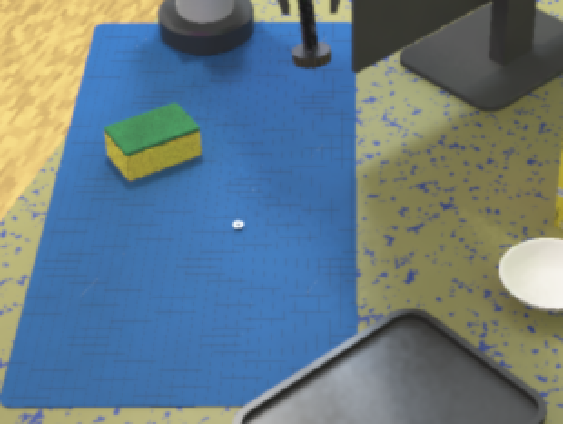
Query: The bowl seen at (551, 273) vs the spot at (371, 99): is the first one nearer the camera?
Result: Yes
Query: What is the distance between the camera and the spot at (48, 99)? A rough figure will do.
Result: About 10 ft
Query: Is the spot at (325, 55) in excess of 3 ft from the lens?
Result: Yes
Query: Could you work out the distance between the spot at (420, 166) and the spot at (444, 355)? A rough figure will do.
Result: About 1 ft
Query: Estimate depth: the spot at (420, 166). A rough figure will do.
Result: About 5 ft
